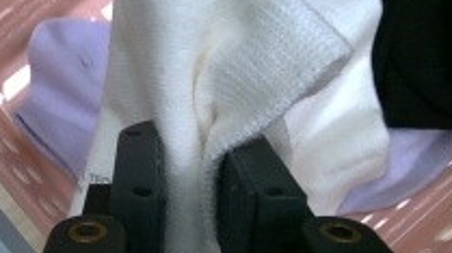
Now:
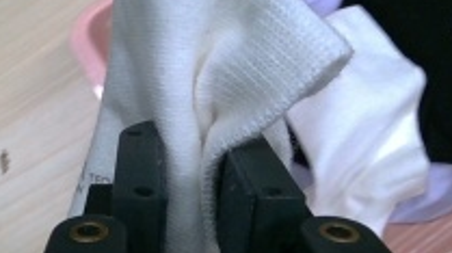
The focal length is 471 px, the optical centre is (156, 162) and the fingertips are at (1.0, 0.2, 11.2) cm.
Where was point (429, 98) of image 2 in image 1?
[387, 33]
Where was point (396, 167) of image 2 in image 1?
[344, 144]
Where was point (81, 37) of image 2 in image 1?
out of view
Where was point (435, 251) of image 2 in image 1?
[404, 243]
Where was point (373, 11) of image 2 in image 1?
out of view
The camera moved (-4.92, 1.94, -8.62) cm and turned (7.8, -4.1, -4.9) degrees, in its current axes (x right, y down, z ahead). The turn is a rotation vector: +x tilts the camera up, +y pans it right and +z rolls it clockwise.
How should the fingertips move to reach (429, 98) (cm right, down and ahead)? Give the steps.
Match in image 1: (387, 33)
Lens distortion: small
Corrected for the turn = (387, 33) rotated by (-7.8, 4.1, 4.9) degrees = (432, 118)
Shift in y = 118 - 98 = 20 px
Pixels from centre = 118 - 162 = -44 px
Depth = (focal length * move down - pixels from centre * move ahead) / shift = (471 * 1.94 - (-44) * (-8.62)) / 20 = (913.74 - 379.28) / 20 = 534.46 / 20 = 26.7 cm
Right of the camera ~ 15.6 cm
Down from the camera ~ -3.7 cm
From the fingertips = (right, down, depth) - fingertips = (15.6, -3.7, 26.7) - (1.0, 0.2, 11.2) = (14.6, -3.9, 15.5) cm
Would closing now pinch that exact spot? no
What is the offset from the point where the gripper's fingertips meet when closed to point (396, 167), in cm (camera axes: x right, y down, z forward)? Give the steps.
Match in image 1: (344, 144)
Lens distortion: small
Corrected for the turn = (344, 144) rotated by (-7.8, 4.1, 4.9) degrees = (384, 227)
Shift in y = 227 - 167 = 60 px
Pixels from centre = 227 - 162 = 65 px
Depth = (focal length * move down - pixels from centre * move ahead) / shift = (471 * 1.94 - 65 * (-8.62)) / 60 = (913.74 - (-560.3)) / 60 = 1474.04 / 60 = 24.6 cm
Right of the camera = (x - centre x) * depth / focal length = (396 - 156) * 24.6 / 471 = 12.5 cm
Down from the camera = (y - centre y) * depth / focal length = (167 - 162) * 24.6 / 471 = 0.3 cm
From the fingertips = (right, down, depth) - fingertips = (12.5, 0.3, 24.6) - (1.0, 0.2, 11.2) = (11.5, 0.1, 13.4) cm
Would closing now pinch that exact spot? no
